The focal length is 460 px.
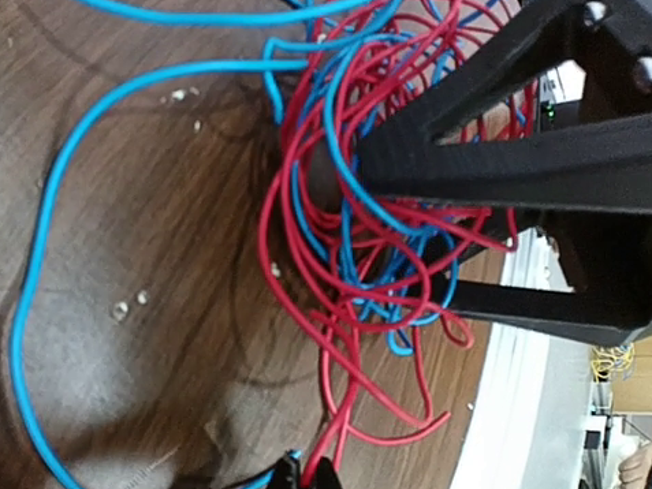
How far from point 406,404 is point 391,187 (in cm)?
10.6

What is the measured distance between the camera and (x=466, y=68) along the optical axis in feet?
0.300

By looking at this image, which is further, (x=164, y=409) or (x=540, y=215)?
(x=540, y=215)

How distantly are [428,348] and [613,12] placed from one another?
14.1cm

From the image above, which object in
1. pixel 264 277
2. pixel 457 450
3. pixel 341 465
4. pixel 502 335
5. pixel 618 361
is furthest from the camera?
pixel 618 361

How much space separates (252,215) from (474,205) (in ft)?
0.177

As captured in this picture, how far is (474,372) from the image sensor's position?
0.222m

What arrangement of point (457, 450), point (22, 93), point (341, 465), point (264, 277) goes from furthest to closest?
point (457, 450)
point (341, 465)
point (264, 277)
point (22, 93)

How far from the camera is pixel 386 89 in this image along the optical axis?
107mm

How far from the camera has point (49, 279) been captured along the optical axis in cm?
7.2

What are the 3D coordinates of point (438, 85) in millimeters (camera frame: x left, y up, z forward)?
(-24, 34, 93)

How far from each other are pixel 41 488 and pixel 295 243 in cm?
7.8

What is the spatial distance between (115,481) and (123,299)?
3.8 cm

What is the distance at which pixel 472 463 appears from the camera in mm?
218

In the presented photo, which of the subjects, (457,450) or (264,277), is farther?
(457,450)

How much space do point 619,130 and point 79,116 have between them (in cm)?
9.9

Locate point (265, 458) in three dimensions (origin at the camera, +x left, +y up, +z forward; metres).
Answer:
(0.015, -0.055, 0.110)

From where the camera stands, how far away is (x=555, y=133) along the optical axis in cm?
7.4

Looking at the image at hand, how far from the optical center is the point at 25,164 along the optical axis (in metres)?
0.069

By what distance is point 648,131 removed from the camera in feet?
0.208

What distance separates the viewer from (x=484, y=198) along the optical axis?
0.268ft

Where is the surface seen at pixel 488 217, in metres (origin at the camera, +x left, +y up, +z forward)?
(-0.052, 0.008, 0.141)
